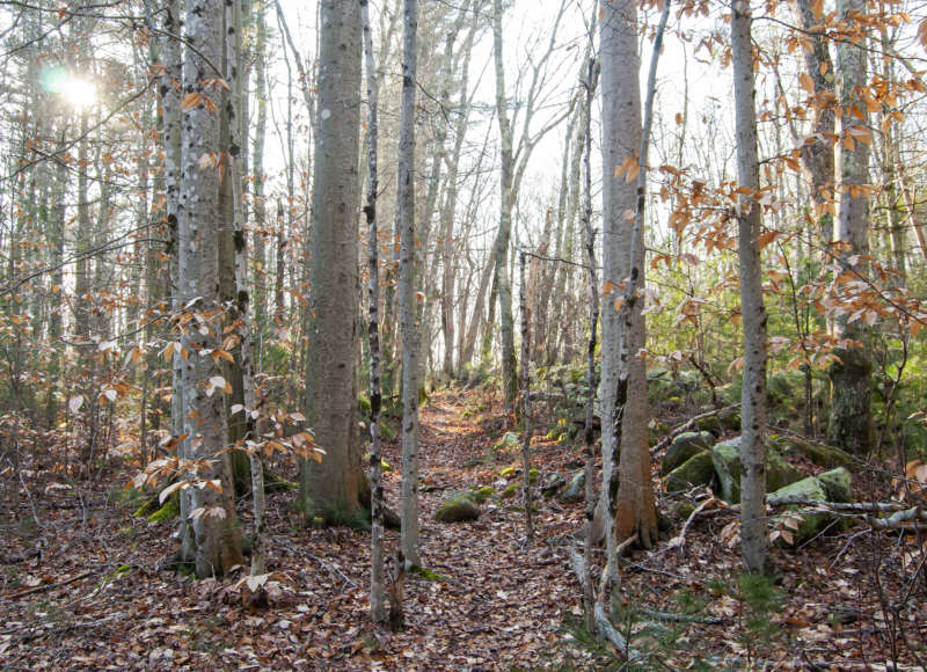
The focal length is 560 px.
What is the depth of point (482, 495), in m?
8.07
